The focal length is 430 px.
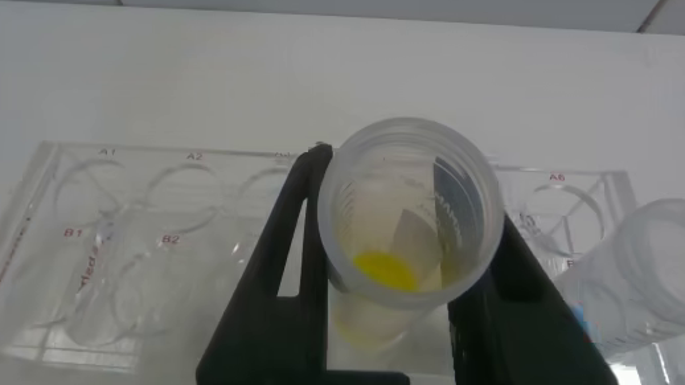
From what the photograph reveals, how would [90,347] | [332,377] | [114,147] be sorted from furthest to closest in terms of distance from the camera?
[114,147] > [90,347] > [332,377]

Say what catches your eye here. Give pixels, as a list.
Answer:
- clear beaker [669,278]
- clear plastic well rack [86,258]

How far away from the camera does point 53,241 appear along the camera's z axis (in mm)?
226

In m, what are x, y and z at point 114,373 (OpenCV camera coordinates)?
(-0.103, 0.081, 0.195)

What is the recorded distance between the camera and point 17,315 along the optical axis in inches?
8.15

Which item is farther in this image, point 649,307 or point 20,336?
point 20,336

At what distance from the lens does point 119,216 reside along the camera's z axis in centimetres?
23.1

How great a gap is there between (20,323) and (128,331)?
0.176ft

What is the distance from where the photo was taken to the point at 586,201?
243 millimetres

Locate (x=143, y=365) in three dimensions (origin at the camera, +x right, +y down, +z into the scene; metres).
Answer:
(-0.090, 0.079, 0.196)

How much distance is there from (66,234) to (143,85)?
0.107m

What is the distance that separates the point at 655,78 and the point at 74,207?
14.91 inches

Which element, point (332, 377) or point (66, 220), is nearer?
point (332, 377)

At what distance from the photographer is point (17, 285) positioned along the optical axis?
214 mm

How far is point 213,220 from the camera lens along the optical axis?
222 millimetres

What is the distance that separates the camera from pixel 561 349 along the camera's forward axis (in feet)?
0.229

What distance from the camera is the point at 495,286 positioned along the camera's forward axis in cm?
8.3

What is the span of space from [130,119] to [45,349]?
0.135 metres
